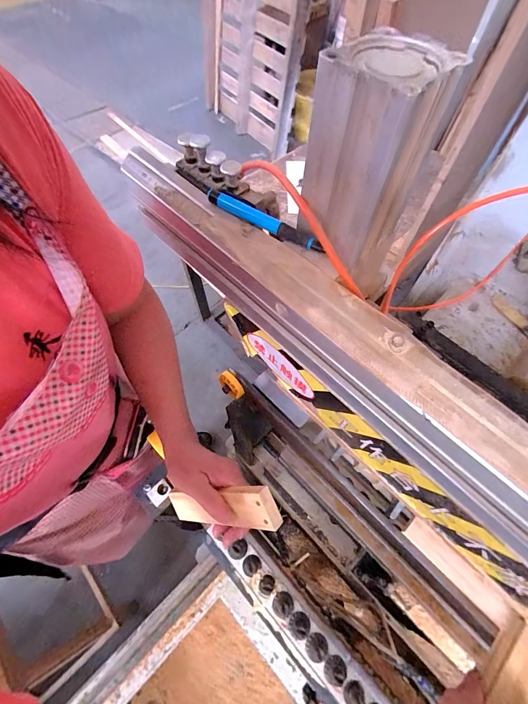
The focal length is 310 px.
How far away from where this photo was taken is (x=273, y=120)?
180.4 cm

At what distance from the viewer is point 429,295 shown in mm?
841

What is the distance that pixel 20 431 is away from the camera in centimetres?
21.0

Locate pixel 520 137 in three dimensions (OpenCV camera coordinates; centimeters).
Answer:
(49.0, -40.9, 60.0)

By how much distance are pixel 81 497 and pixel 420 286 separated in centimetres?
88.2

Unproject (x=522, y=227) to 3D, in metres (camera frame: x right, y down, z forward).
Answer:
(0.477, -0.230, 0.581)

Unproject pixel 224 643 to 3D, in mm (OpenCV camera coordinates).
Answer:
(-126, 943, 1016)

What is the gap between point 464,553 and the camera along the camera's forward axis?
0.301 meters

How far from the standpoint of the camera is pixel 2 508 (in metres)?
0.230

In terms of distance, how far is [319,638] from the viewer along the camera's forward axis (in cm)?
43.0

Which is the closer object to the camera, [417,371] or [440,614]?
[417,371]

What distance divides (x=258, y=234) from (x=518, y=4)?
29.84 inches

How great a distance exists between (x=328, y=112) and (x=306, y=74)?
209.2 cm

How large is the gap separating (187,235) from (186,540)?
3.912ft

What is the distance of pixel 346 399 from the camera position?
11.41 inches

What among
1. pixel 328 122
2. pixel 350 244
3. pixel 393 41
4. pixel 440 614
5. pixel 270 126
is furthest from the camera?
pixel 270 126

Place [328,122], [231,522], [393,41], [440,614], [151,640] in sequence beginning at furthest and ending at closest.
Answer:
[151,640]
[440,614]
[231,522]
[328,122]
[393,41]

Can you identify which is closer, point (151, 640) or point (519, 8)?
point (519, 8)

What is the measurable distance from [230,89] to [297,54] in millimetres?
619

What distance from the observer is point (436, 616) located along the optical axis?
18.43 inches

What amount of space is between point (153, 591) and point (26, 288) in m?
1.217

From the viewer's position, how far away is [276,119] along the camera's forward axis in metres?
1.793

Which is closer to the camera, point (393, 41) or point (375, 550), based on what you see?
point (393, 41)
